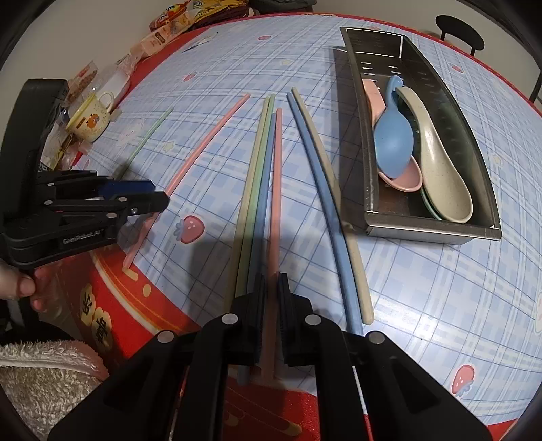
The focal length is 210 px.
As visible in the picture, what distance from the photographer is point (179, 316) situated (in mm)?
140

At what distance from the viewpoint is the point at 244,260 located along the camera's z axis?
140 millimetres

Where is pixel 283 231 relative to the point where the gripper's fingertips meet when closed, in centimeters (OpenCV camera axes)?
(0.8, -3.2, 1.3)

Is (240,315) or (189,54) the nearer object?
(240,315)

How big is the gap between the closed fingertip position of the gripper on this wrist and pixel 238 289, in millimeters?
23

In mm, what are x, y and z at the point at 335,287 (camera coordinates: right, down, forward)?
(41, 39, 122)

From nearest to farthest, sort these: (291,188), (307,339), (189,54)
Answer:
(307,339)
(291,188)
(189,54)

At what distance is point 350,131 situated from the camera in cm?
15.6

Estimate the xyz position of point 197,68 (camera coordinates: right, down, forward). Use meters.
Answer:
(-0.130, -0.284, 0.281)

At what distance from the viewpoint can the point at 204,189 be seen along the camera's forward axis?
17.3cm

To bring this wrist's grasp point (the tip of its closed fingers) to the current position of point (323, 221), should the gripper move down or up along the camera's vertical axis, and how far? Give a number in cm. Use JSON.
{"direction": "up", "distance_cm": 4.0}

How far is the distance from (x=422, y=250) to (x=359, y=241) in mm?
47

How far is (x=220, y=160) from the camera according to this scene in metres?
0.18

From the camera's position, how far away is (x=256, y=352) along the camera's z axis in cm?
6.7

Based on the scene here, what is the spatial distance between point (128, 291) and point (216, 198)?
127 mm

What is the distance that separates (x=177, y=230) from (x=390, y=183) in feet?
0.54

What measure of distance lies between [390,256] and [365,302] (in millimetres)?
35

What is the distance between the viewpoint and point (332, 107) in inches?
6.71

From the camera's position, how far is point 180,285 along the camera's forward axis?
149 mm

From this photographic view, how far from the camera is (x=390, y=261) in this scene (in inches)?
4.62

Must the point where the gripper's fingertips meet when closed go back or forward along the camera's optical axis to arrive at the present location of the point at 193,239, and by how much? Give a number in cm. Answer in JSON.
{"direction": "forward", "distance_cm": 2.9}

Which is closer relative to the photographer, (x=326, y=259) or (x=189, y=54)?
(x=326, y=259)

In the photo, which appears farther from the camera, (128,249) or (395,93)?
(128,249)

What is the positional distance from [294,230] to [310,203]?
0.02 m

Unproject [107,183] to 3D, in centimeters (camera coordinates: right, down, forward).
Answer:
(-14.7, -3.8, 14.4)

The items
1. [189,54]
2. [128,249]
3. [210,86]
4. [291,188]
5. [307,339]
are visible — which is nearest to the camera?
[307,339]

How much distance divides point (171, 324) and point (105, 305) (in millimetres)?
105
